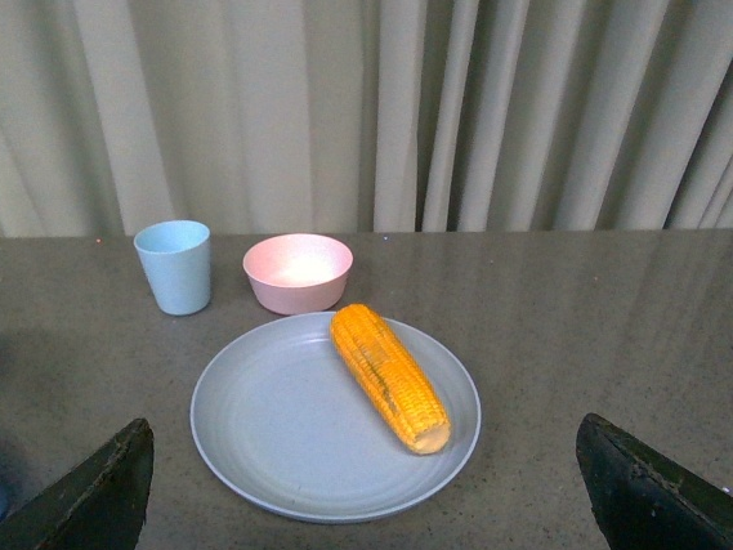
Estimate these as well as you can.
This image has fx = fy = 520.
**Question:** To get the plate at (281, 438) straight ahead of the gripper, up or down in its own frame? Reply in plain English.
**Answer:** For pointing at the plate at (281, 438), the required vertical shift in the tool frame is down.

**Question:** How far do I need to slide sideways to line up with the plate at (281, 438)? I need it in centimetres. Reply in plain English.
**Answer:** The TCP must translate sideways to align with the plate at (281, 438), by 4.0 cm to the left.

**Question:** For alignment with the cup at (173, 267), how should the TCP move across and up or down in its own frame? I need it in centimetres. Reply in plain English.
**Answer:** Aligning the claw with the cup at (173, 267) in the gripper's frame takes 15.6 cm to the left and 14.4 cm down.

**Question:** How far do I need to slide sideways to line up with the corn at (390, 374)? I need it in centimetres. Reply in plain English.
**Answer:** The TCP must translate sideways to align with the corn at (390, 374), by 4.5 cm to the right.

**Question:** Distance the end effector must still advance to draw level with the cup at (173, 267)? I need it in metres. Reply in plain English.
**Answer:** The forward offset of the cup at (173, 267) from the gripper's fingertips along the approach axis is 0.388 m.

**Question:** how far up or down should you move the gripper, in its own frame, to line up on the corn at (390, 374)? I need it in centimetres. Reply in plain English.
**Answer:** For the arm to point straight at the corn at (390, 374), its up/down shift in the tool frame is 16.8 cm down.

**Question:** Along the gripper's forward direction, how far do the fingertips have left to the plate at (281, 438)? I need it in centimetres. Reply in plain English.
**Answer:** Ignoring sideways offset, the plate at (281, 438) is ahead of the fingertips along the tool axis by 22.4 cm.

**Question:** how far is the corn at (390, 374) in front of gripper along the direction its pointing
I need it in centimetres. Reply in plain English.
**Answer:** Projected onto the approach axis, the distance from the fingertips to the corn at (390, 374) comes to 24.5 cm.

